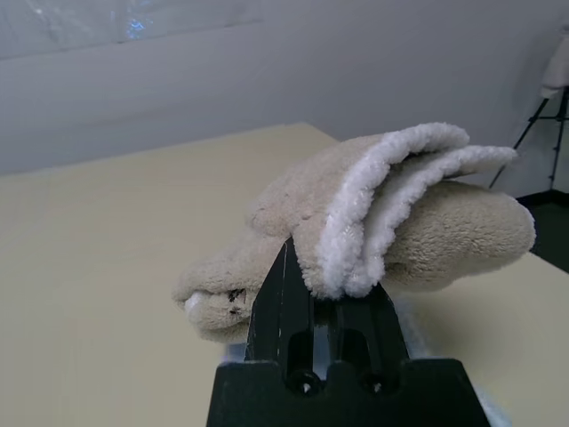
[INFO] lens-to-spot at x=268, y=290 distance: 94 mm
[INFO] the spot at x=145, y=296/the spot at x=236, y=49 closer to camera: The spot at x=145, y=296
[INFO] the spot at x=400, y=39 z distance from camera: 1035 mm
